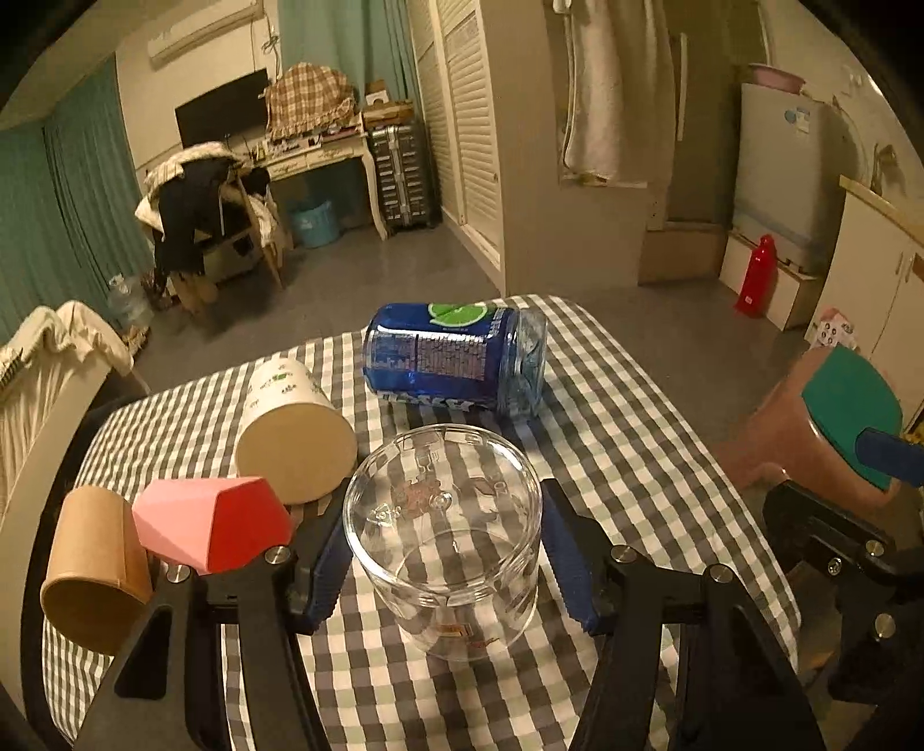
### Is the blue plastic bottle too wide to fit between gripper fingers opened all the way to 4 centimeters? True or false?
true

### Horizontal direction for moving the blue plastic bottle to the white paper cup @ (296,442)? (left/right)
left

